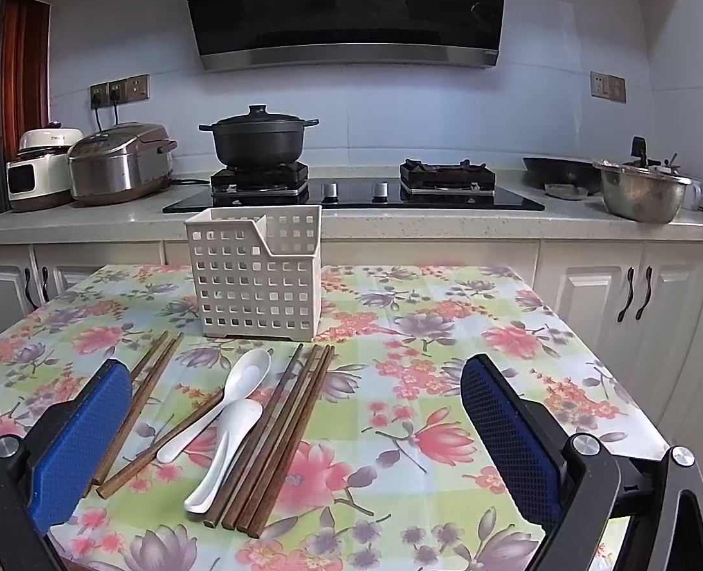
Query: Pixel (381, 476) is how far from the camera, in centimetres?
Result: 27.6 centimetres
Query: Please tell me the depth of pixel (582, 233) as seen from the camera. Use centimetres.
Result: 68.6 centimetres
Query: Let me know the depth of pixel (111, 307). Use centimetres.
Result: 54.1 centimetres
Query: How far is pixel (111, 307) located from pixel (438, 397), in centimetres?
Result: 49.4 centimetres
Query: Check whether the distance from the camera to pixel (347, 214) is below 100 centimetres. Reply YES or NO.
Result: YES
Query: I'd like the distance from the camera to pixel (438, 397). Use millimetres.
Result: 367 millimetres
